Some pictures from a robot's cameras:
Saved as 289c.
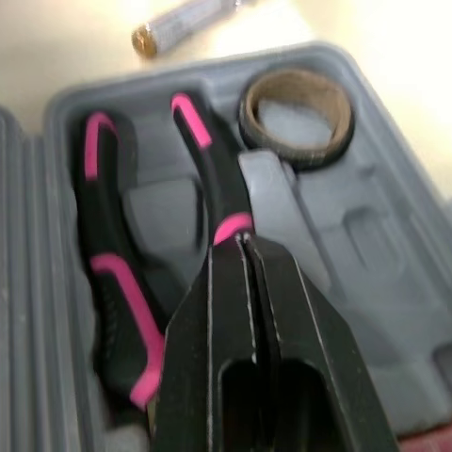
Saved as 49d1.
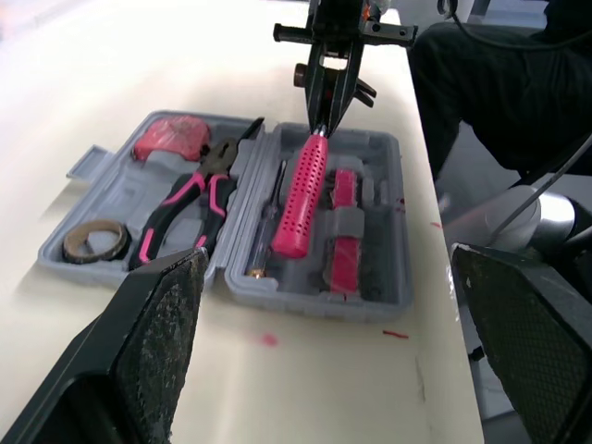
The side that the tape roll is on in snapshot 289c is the right.
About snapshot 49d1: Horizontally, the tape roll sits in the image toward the left.
